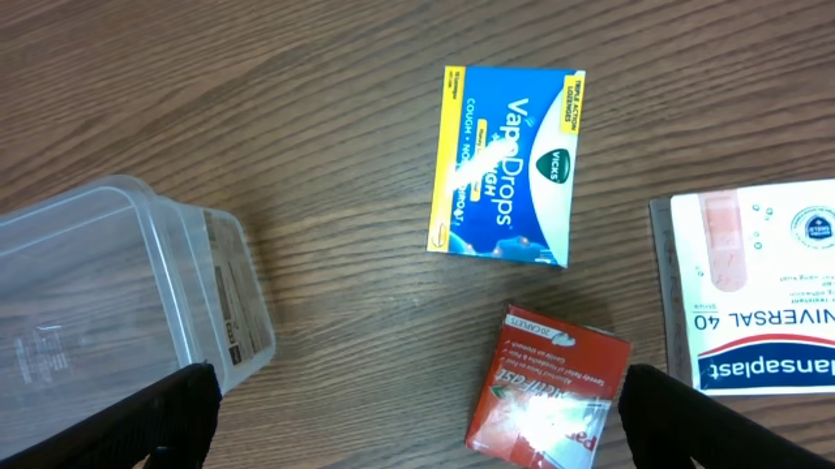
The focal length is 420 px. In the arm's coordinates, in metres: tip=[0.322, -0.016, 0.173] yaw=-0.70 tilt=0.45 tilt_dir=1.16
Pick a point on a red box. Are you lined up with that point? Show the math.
Red box: pixel (557, 365)
Going straight down, the gripper lands at: (452, 288)
Gap right in the picture ≈ 0.061 m
Gap up in the picture ≈ -0.038 m
Picture right, in the arm's axes = (cos(yaw), sin(yaw)) = (cos(-0.70), sin(-0.70)) = (0.765, -0.644)
Picture up, in the arm's axes = (-sin(yaw), cos(yaw)) = (0.644, 0.765)
Move = gap right · picture right + gap up · picture up = 0.061 · (0.765, -0.644) + (-0.038) · (0.644, 0.765) = (0.022, -0.068) m
Goal = tip + move = (0.322, -0.016) + (0.022, -0.068) = (0.344, -0.084) m
Length of the move = √(0.022² + (-0.068)²) = 0.071 m
Lined up (within 0.02 m)? 0.071 ≥ 0.02, so no
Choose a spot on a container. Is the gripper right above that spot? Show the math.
Container: pixel (132, 298)
Going straight down, the gripper lands at: (452, 288)
Gap right in the picture ≈ -0.238 m
Gap up in the picture ≈ -0.016 m
Picture right, in the arm's axes = (cos(yaw), sin(yaw)) = (cos(-0.70), sin(-0.70)) = (0.765, -0.644)
Picture up, in the arm's axes = (-sin(yaw), cos(yaw)) = (0.644, 0.765)
Move = gap right · picture right + gap up · picture up = -0.238 · (0.765, -0.644) + (-0.016) · (0.644, 0.765) = (-0.192, 0.141) m
Goal = tip + move = (0.322, -0.016) + (-0.192, 0.141) = (0.130, 0.125) m
Length of the move = √((-0.192)² + 0.141²) = 0.238 m
Lined up (within 0.02 m)? 0.238 ≥ 0.02, so no
